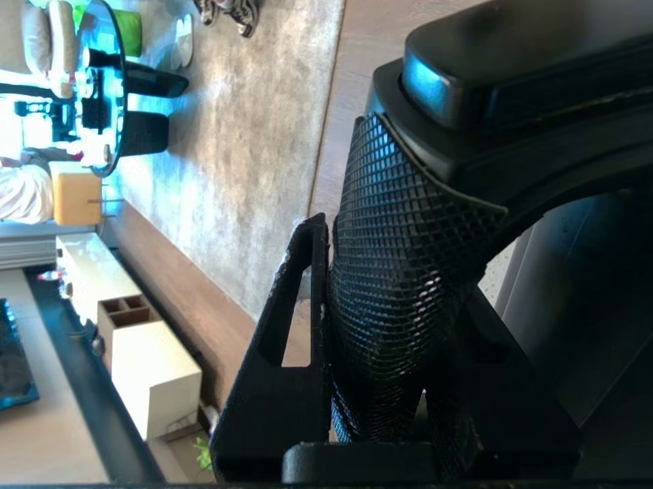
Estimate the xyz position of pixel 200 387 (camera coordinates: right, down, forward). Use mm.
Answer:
(-765, 864, 2612)

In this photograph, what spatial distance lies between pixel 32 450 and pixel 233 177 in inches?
74.14

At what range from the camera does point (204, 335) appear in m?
2.731

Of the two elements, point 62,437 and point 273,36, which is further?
point 62,437

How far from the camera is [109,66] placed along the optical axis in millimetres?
2306

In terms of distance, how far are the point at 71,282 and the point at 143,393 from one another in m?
1.619

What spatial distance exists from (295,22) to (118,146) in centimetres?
121.2

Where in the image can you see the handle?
(398,299)

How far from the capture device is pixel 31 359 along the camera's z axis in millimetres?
3016

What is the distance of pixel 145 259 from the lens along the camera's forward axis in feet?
11.182

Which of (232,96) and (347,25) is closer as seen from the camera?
(347,25)

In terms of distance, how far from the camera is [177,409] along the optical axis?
2545mm

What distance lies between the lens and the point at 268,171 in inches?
80.70

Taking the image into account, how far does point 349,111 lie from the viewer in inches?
63.97

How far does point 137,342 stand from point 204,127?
4.565 feet

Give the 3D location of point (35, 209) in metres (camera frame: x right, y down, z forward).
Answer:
(-2.272, -0.274, 3.365)

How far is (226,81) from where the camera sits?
88.19 inches

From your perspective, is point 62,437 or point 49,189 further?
point 49,189
